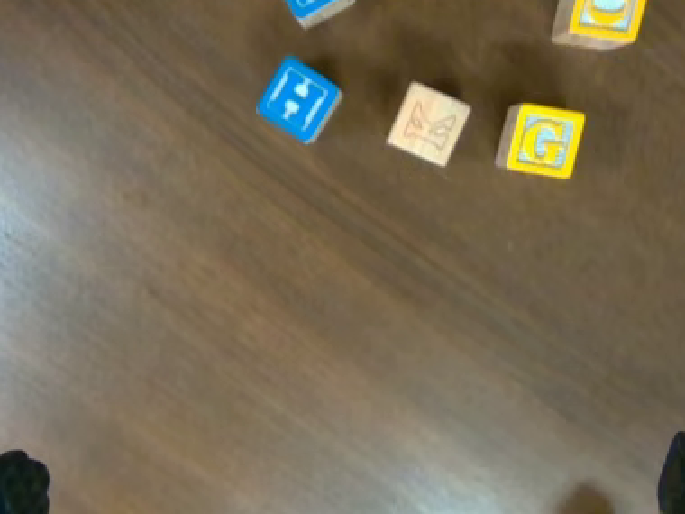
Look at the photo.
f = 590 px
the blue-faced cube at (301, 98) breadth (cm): 3
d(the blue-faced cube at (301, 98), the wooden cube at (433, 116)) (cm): 6
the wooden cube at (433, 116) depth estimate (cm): 28
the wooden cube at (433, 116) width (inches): 1
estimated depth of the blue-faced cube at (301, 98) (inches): 11
